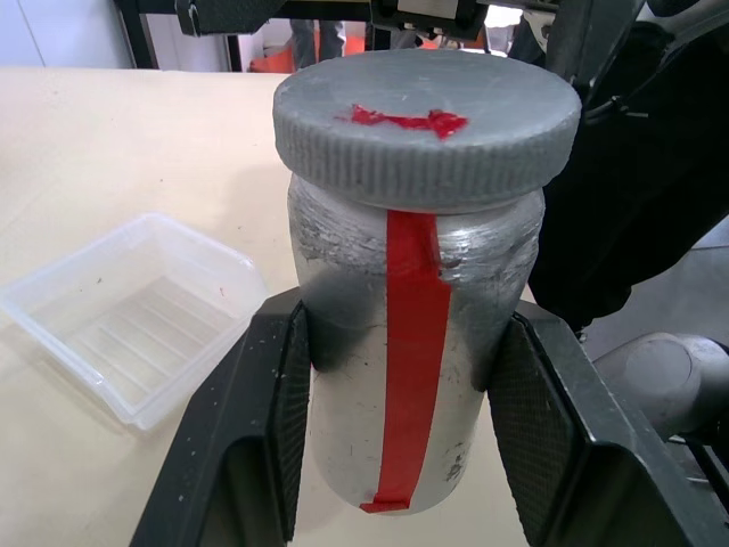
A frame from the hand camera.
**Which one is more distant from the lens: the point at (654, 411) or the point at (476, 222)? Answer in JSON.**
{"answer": "point at (654, 411)"}

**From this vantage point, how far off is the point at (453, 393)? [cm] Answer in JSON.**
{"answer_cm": 8.1}

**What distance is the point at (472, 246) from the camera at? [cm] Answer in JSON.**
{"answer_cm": 6.4}

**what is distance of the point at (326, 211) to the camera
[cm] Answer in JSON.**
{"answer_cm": 6.7}

